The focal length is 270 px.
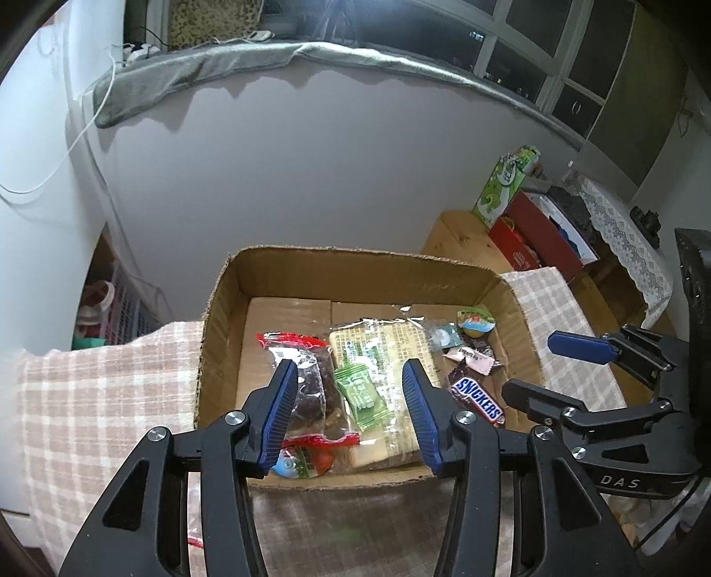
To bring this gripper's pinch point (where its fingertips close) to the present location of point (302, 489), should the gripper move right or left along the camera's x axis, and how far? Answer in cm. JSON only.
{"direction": "left", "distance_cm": 2.5}

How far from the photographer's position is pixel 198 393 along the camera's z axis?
0.136 meters

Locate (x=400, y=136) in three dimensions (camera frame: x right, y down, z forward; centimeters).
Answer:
(11.6, -37.3, 55.8)

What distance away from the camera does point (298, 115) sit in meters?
0.451

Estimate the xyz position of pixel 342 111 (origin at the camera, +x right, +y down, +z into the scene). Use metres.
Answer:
(-0.017, -0.377, 0.469)

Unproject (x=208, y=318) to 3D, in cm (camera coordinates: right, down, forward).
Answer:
(-9.4, 1.5, 16.4)

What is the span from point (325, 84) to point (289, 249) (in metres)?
0.419

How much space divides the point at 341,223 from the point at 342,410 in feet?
2.082

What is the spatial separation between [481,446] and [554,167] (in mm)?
1189

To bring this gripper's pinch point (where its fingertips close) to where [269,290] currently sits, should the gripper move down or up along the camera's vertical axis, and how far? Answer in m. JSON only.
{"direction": "up", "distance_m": 0.039}

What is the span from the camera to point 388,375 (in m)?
0.188

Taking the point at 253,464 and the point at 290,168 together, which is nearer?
the point at 253,464

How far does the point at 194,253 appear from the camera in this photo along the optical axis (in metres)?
0.641

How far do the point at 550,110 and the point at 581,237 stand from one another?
1447 mm

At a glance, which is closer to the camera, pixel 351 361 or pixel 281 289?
pixel 351 361

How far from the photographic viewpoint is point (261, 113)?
1.382 feet

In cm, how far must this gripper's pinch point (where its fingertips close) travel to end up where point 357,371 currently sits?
6.3

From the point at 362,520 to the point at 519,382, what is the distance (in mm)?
153

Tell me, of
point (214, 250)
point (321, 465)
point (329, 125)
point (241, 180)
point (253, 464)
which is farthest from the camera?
point (214, 250)

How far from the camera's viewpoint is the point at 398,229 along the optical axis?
2.745ft

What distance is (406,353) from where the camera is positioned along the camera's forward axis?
0.644ft

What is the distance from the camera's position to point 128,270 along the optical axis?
578mm

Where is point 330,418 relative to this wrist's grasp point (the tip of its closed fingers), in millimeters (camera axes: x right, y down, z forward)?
(-12, 42, 27)

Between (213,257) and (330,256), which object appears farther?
(213,257)

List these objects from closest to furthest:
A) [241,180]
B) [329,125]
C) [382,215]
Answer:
[329,125], [241,180], [382,215]

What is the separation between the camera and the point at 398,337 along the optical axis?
20.4 cm

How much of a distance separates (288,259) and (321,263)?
0.028 meters
